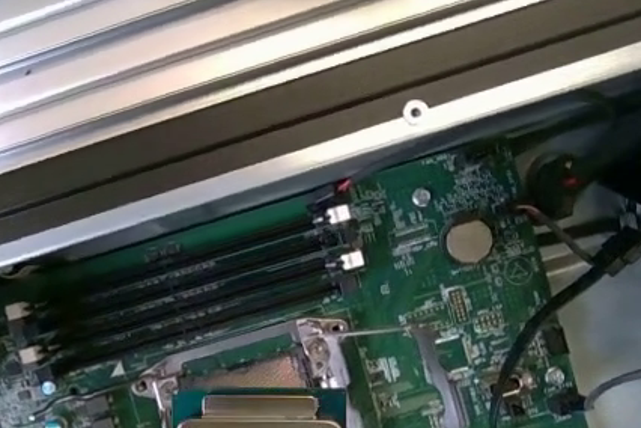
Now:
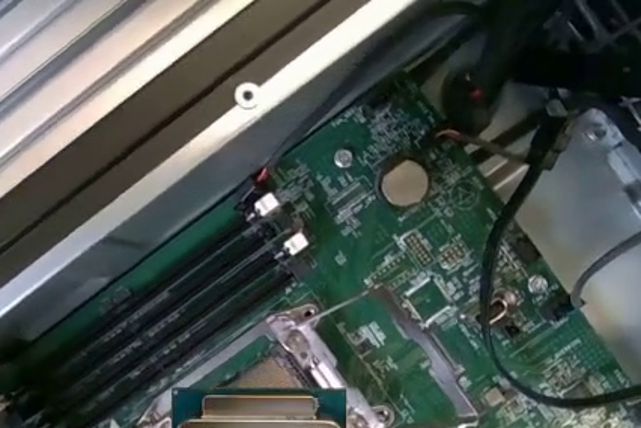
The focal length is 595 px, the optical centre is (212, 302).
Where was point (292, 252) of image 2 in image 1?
[346, 267]
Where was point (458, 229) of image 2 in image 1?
[501, 300]
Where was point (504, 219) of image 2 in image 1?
[553, 306]
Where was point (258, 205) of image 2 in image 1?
[330, 212]
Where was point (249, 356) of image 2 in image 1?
[268, 348]
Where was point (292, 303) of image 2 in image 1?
[326, 314]
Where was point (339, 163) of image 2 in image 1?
[416, 200]
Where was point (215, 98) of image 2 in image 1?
[382, 105]
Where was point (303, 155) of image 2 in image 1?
[385, 181]
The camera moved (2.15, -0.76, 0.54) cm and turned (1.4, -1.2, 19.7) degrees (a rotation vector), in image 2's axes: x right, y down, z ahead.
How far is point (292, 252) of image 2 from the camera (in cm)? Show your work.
In image 1: (346, 267)
Lens distortion: small
Without the rotation = (346, 267) rotated by (-1.4, 1.2, -19.7) degrees = (341, 236)
Disparity in x = 341 - 292 = 49 px
Pixels from centre = 341 - 212 = 129 px
Depth = (focal length · move right - pixels from centre · move ahead) / disparity = (595 · 2.15 - 129 · 0.54) / 49 = (1279.25 - 69.66) / 49 = 1209.59 / 49 = 24.7 cm
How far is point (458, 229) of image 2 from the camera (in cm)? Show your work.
In image 1: (501, 300)
Lens distortion: small
Without the rotation = (501, 300) rotated by (-1.4, 1.2, -19.7) degrees = (500, 214)
Disparity in x = 500 - 458 = 42 px
Pixels from centre = 500 - 212 = 288 px
Depth = (focal length · move right - pixels from centre · move ahead) / disparity = (595 · 2.15 - 288 · 0.54) / 42 = (1279.25 - 155.52) / 42 = 1123.73 / 42 = 26.8 cm
